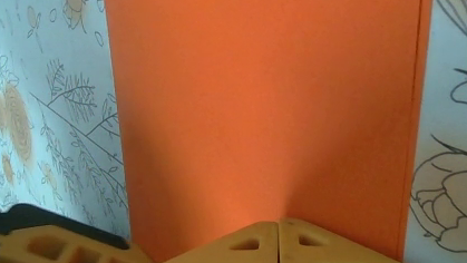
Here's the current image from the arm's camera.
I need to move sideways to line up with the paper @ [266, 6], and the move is 0.3 centimetres left.
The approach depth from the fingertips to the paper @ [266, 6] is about 1.4 centimetres.
